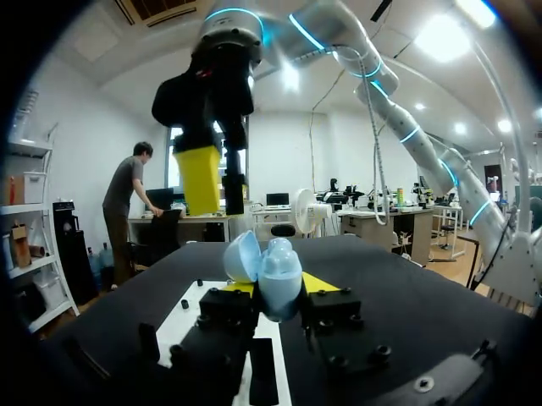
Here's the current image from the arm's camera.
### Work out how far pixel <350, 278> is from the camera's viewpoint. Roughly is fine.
Approximately 32 cm.

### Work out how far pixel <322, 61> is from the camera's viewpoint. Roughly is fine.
Approximately 156 cm.

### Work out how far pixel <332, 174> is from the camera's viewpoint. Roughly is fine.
Approximately 287 cm.

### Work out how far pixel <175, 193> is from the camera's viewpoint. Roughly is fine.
Approximately 281 cm.

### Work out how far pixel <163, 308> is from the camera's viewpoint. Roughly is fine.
Approximately 21 cm.

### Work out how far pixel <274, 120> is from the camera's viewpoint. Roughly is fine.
Approximately 281 cm.

